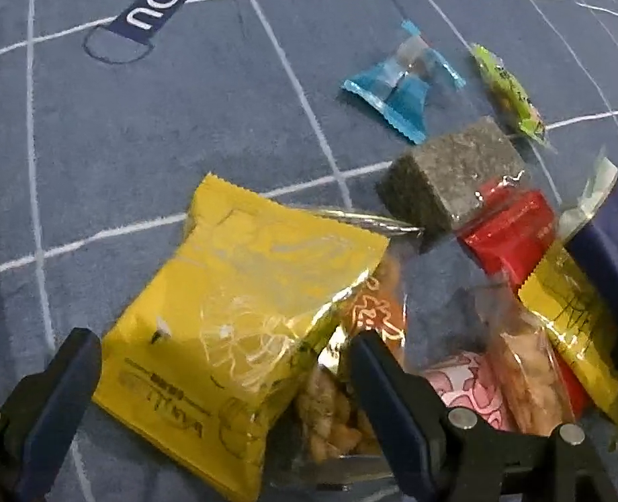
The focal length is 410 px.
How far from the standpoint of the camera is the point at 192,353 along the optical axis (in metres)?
0.113

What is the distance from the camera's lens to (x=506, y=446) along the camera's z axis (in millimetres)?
74

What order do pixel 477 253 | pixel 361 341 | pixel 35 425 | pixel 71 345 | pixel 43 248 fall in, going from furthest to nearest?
pixel 477 253, pixel 43 248, pixel 361 341, pixel 71 345, pixel 35 425

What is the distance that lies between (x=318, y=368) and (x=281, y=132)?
3.92 inches

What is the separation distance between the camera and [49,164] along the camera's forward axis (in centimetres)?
14.5

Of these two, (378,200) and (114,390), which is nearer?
(114,390)

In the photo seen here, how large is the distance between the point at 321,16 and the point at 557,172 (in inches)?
6.25

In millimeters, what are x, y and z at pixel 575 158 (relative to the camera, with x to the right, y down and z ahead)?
(167, -51, 211)

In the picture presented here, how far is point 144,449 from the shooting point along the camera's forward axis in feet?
0.401

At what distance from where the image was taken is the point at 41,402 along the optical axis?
68 millimetres

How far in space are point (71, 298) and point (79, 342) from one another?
5.1 centimetres

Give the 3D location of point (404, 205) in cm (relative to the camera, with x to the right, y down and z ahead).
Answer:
(3.9, -1.8, 16.3)

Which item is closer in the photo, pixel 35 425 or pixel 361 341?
pixel 35 425

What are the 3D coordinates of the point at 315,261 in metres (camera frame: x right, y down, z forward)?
(0.002, 0.003, 0.128)

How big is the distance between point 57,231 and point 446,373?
152 millimetres

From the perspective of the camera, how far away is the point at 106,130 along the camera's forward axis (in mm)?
155

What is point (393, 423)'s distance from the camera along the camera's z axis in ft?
0.285

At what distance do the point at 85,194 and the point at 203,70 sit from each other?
8.0 centimetres

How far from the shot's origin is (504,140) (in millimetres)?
165

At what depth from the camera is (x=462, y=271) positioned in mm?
169

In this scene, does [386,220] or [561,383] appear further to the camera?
[386,220]

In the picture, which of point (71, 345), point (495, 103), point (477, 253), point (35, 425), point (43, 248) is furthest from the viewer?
point (495, 103)

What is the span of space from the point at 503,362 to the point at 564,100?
202 millimetres
